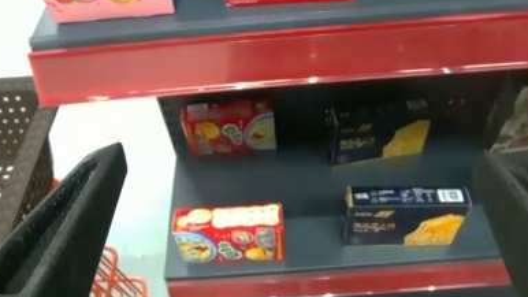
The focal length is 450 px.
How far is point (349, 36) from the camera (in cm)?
32.6
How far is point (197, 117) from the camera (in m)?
0.772
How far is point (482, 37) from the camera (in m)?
0.332
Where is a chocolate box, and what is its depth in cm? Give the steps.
Position in the image: (411, 216)
Opposite edges: (346, 215), (464, 217)
Size in pixels = √((464 − 346)² + (217 − 215)²) = 118 px
Physical size ≈ 16.8 cm
Depth = focal length × physical size / size in pixels = 450 × 16.8 / 118 = 64.1 cm
